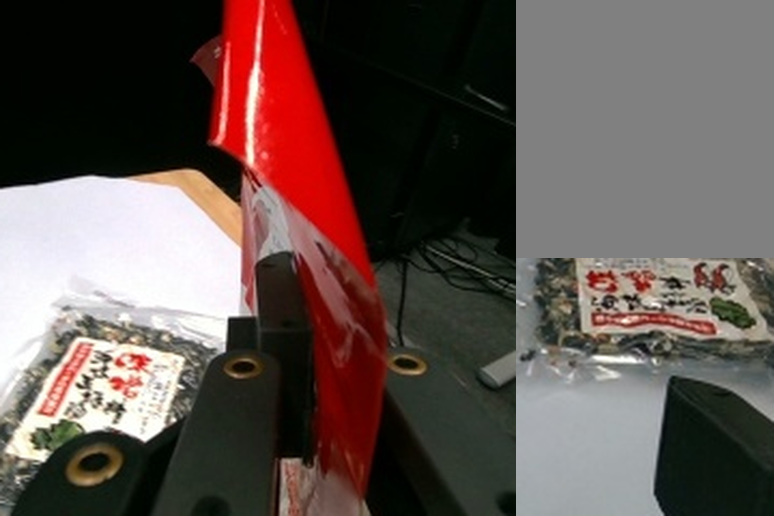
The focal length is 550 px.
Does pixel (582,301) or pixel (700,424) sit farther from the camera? pixel (582,301)
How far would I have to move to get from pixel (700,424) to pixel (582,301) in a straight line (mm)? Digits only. 275
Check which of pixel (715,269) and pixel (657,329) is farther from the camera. pixel (715,269)
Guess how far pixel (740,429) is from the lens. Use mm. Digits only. 95
